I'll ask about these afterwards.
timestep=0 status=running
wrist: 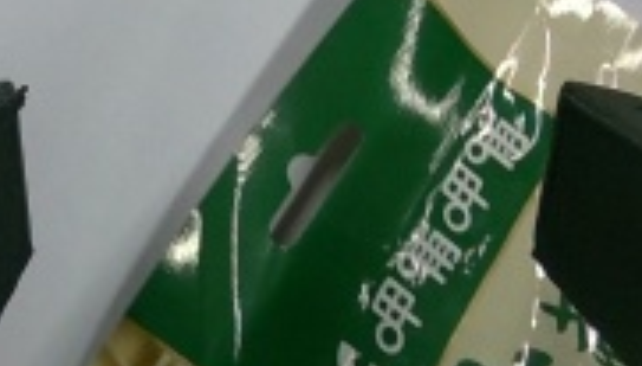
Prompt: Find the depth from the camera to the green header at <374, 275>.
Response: 13.0 cm

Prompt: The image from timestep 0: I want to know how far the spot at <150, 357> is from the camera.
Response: 11.6 cm

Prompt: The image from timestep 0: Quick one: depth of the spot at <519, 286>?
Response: 14.0 cm

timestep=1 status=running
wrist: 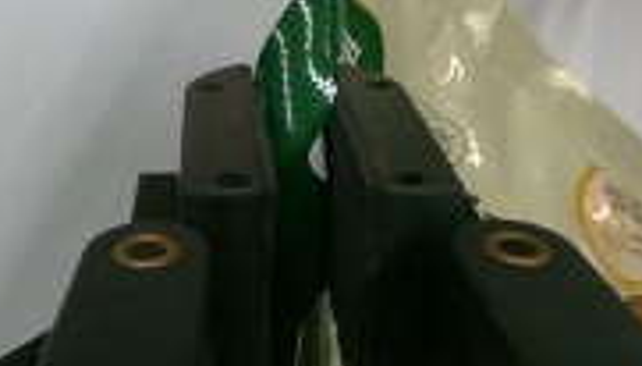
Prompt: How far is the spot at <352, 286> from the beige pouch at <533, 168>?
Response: 8.2 cm

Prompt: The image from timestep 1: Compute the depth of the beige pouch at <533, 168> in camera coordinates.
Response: 16.2 cm

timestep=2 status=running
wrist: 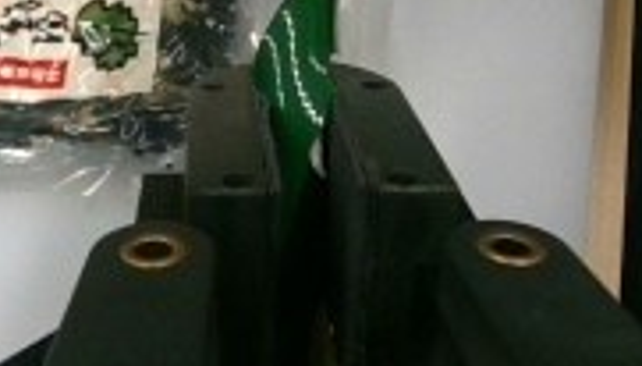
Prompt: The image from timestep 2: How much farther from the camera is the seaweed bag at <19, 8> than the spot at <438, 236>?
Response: 21.0 cm

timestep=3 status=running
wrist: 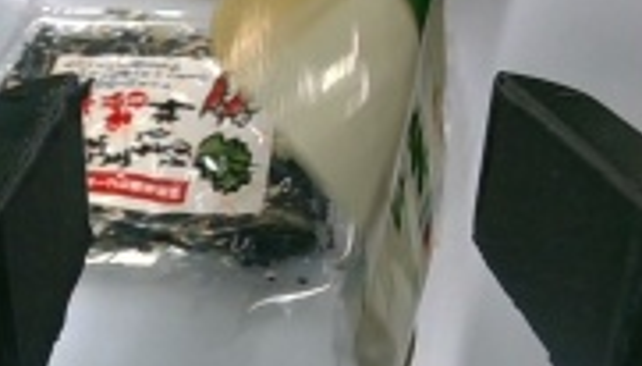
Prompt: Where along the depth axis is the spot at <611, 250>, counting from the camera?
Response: 8.3 cm

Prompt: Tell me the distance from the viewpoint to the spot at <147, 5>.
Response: 44.0 cm

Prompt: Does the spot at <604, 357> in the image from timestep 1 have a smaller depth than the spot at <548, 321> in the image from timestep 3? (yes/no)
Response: yes

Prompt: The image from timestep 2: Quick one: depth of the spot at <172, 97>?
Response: 27.9 cm

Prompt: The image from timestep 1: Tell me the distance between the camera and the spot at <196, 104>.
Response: 10.4 cm

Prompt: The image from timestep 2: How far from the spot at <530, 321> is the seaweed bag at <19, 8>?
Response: 27.8 cm

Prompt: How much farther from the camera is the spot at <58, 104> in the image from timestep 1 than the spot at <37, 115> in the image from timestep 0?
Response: 5.2 cm

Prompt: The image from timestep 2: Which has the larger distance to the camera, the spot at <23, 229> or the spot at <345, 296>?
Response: the spot at <23, 229>

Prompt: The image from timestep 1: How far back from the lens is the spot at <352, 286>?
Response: 9.1 cm

